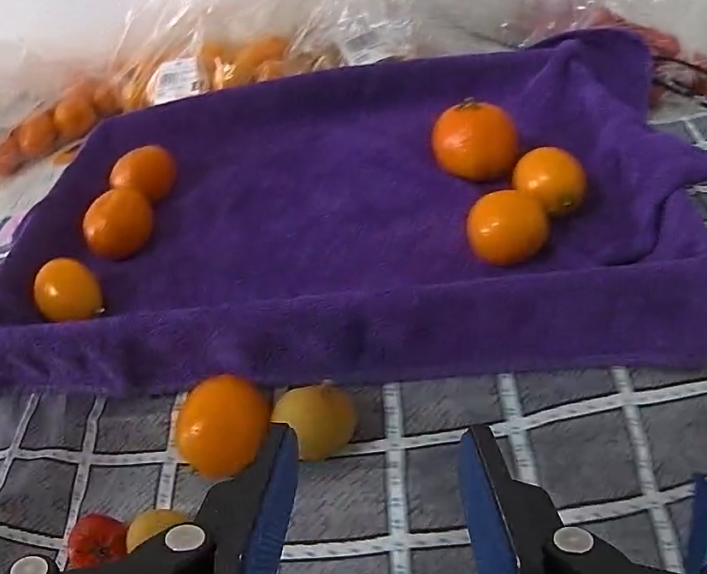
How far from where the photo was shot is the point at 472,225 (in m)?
0.22

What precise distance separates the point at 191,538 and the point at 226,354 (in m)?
0.12

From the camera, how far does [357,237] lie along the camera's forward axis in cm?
25.0

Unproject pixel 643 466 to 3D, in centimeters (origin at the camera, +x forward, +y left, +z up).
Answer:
(14.9, -9.6, -5.9)

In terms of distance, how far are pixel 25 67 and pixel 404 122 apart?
0.35 meters

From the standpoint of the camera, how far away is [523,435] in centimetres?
16.9

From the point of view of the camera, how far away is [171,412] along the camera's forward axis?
20.0cm

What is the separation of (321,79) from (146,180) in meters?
0.13

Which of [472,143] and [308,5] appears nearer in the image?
[472,143]

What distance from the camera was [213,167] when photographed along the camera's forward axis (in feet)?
1.05

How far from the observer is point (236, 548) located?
72 mm

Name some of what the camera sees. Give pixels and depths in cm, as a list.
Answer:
- pale yellow fruit (316,420): 16.9 cm
- small red fruit (97,540): 14.5 cm
- purple towel-lined tray (332,330): 18.1 cm

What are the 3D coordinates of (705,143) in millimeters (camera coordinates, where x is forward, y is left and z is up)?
(261, -213, 90)

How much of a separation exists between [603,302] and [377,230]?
117 millimetres

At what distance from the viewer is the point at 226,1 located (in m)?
0.38

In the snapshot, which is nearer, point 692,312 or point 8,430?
point 692,312

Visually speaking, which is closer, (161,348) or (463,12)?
(161,348)

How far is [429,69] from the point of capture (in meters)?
0.32
